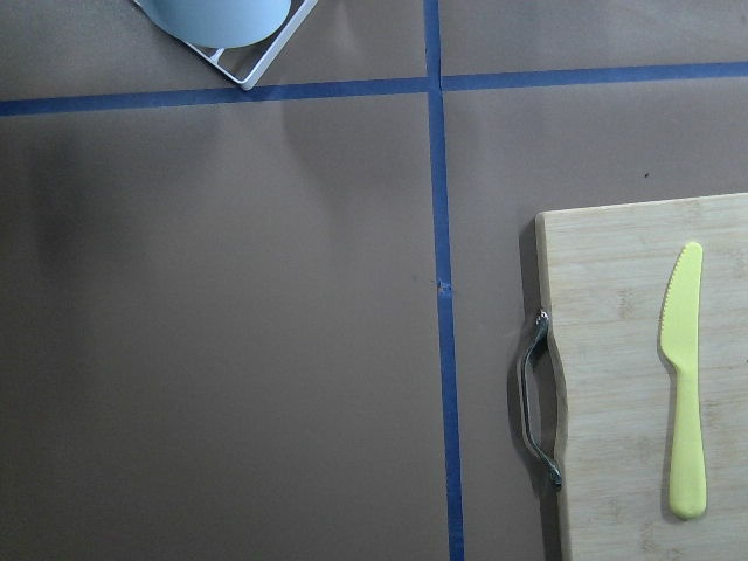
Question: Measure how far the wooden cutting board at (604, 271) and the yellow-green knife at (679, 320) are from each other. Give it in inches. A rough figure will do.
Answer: 2

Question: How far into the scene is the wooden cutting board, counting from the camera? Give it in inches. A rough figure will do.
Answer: 14

